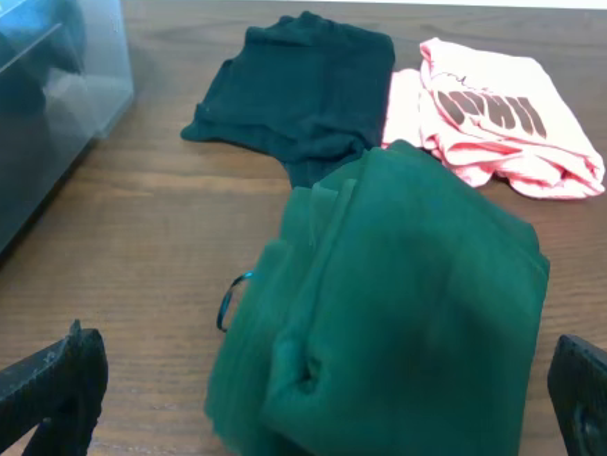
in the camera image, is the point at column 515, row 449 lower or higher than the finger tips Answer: Lower.
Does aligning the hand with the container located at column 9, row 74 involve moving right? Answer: No.
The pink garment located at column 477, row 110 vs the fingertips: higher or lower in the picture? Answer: Higher.
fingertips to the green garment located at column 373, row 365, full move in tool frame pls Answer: Right 0.7 inches, down 2.1 inches, forward 2.3 inches.
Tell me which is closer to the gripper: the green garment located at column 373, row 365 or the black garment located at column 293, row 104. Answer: green garment
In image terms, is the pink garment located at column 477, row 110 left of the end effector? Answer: No.
